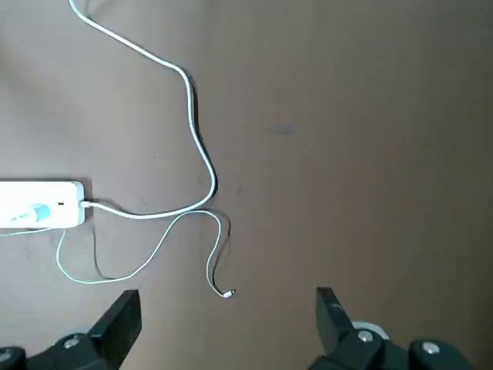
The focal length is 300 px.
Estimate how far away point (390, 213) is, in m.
0.62
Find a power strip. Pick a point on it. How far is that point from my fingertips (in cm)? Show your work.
Where the fingertips would meet: pixel (231, 290), depth: about 15.6 cm
Power strip: pixel (31, 204), depth: about 56.0 cm
Ahead = object depth - fingertip depth = 56.0 - 15.6 = 40.4 cm
Right of the fingertips: about -39.9 cm
Down from the fingertips: about -2.0 cm
Straight-line distance = sqrt(ahead^2 + right^2 + down^2) = sqrt(40.4^2 + (-39.9)^2 + (-2.0)^2) = 56.8 cm
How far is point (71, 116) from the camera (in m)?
0.58
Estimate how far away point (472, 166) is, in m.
0.62
